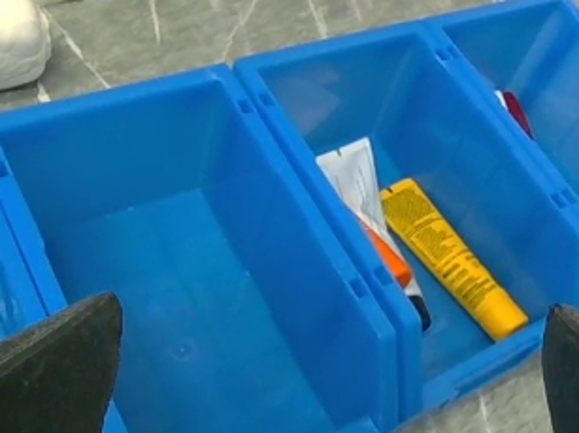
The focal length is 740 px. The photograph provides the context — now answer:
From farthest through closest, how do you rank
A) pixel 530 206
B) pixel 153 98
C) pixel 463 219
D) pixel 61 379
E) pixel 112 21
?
1. pixel 112 21
2. pixel 463 219
3. pixel 530 206
4. pixel 153 98
5. pixel 61 379

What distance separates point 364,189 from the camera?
0.542 meters

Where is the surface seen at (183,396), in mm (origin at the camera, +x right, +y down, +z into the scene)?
(-63, 110, 454)

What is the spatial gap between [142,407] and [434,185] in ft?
0.875

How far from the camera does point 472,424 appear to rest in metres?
0.482

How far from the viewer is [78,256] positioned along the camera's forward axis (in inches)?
19.39

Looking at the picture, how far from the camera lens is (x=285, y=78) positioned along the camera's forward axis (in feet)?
1.610

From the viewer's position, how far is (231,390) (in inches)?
18.17

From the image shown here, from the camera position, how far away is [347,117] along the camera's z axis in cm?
56.4

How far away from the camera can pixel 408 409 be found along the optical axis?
0.415 metres

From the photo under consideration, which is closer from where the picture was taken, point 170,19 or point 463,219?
point 463,219

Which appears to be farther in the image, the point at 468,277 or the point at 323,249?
the point at 468,277

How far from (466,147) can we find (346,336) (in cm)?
18.3

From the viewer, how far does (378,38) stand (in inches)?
20.10

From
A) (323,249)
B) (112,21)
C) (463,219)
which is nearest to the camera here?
(323,249)

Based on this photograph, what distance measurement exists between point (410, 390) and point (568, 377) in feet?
0.961

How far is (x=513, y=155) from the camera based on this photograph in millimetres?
475

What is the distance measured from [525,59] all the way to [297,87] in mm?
244

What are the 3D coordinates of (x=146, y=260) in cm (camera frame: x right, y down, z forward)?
(-9.4, 3.0, 50.1)

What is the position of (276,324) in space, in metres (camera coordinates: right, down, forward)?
(-0.008, 0.072, 0.492)

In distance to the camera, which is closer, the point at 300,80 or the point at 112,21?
the point at 300,80

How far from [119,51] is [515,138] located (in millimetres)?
322

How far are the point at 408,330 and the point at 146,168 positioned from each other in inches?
8.22
